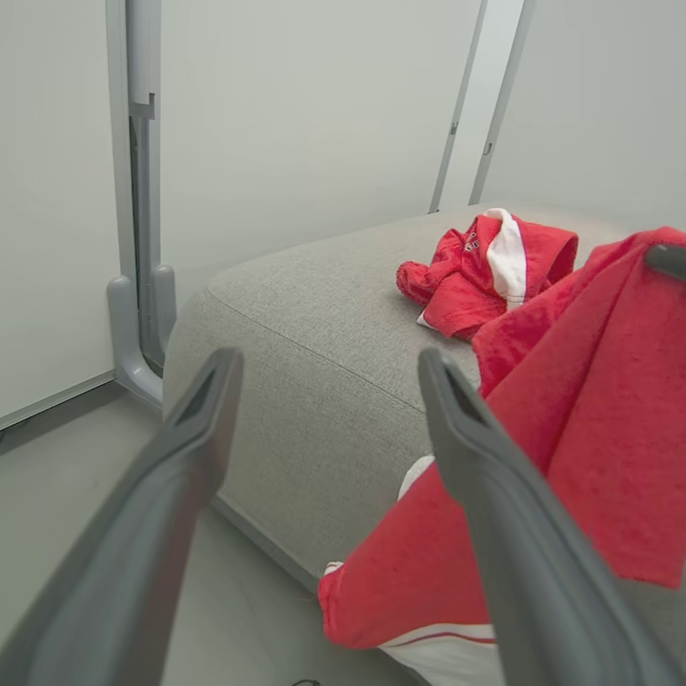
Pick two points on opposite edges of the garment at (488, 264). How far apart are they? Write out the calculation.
Actual size: about 13.2 cm
Endpoints: (425, 306), (547, 227)
Size in the image = sqrt((547 - 425)^2 + (306 - 227)^2) = 145 px
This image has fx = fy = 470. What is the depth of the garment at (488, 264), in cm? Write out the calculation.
Distance = focal length * actual size / size in the image = 470 * 13.2 / 145 = 42.8 cm
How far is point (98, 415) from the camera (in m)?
0.78
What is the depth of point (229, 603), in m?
0.54
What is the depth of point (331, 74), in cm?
91.4
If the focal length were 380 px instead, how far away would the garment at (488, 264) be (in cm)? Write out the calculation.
Distance = focal length * actual size / size in the image = 380 * 13.2 / 145 = 34.6 cm
